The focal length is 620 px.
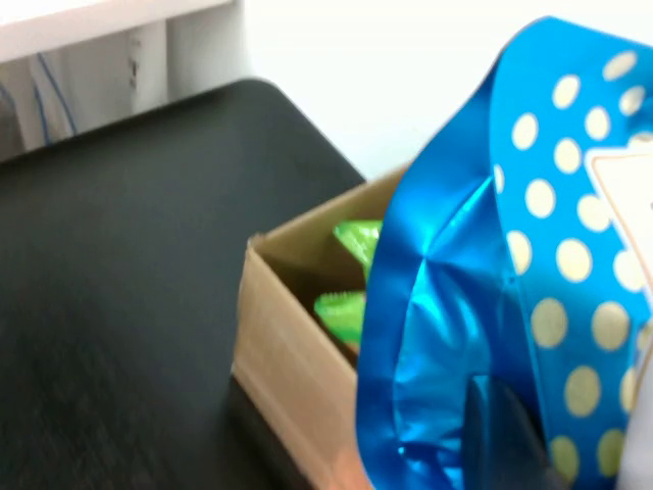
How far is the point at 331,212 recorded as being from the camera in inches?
15.04

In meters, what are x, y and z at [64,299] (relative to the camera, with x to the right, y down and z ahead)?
(-0.191, 0.030, 0.458)

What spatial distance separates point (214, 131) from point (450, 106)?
0.775 ft

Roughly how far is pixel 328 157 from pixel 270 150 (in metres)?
0.057

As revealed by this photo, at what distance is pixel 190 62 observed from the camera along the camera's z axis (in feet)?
2.396

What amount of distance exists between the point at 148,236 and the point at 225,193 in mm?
84

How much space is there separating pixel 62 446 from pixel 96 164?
25.3 centimetres

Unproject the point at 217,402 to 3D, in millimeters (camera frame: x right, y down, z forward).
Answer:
(-75, 101, 435)

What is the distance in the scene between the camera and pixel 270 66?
626mm

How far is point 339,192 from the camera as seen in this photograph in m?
0.589

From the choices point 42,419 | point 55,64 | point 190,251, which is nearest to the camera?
point 42,419

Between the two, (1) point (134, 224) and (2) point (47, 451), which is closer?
(2) point (47, 451)

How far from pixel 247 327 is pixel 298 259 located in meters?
0.053

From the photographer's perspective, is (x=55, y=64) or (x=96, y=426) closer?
(x=96, y=426)

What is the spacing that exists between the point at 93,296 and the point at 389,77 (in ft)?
0.964

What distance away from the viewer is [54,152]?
0.542 meters

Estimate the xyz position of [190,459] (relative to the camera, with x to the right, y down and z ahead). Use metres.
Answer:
(-0.087, 0.131, 0.407)

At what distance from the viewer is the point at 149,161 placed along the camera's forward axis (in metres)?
0.560

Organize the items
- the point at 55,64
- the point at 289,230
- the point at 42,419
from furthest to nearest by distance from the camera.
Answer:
the point at 55,64
the point at 42,419
the point at 289,230

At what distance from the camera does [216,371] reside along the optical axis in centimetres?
45.0

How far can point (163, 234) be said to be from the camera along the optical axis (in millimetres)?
514

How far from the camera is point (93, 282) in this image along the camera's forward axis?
472 millimetres
